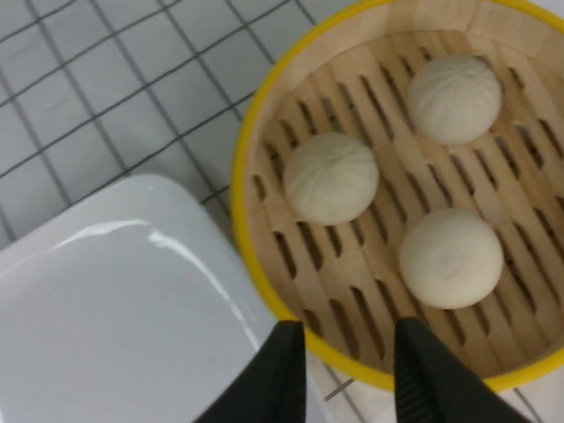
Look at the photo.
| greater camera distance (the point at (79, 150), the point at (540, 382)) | point at (79, 150) |
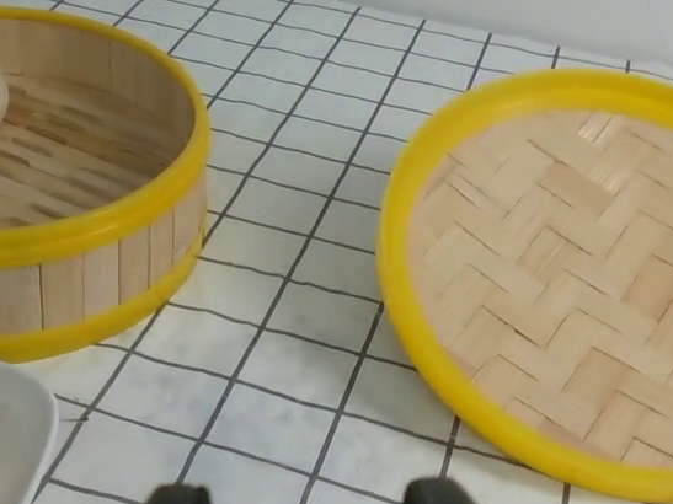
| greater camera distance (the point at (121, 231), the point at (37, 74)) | point at (37, 74) |
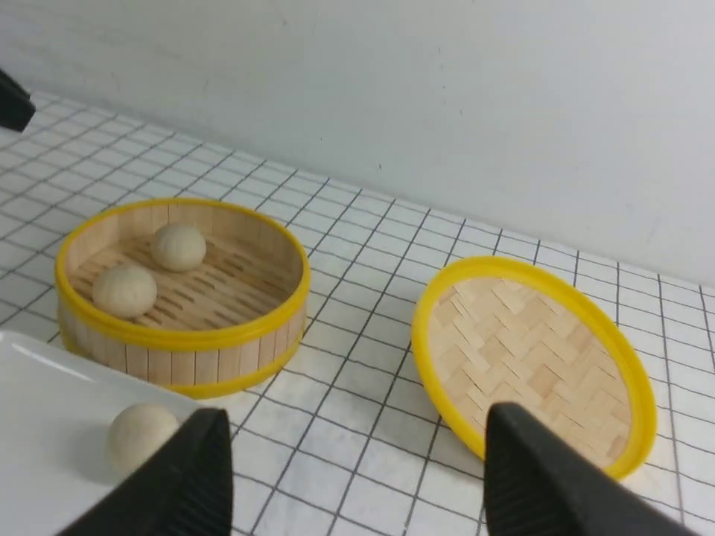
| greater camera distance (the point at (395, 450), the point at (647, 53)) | point at (647, 53) |
